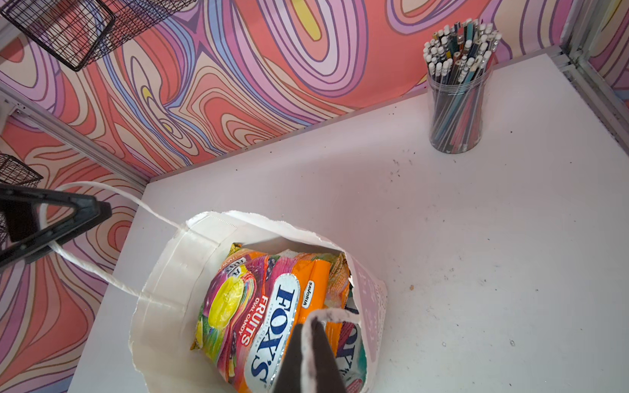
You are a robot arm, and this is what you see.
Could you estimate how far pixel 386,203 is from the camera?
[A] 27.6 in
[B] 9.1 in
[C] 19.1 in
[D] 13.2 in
C
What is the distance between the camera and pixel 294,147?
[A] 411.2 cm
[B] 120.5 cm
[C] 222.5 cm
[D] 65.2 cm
D
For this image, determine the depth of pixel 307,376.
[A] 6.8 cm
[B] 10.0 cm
A
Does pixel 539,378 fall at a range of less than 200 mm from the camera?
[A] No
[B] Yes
A
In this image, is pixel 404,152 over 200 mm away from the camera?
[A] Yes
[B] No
A
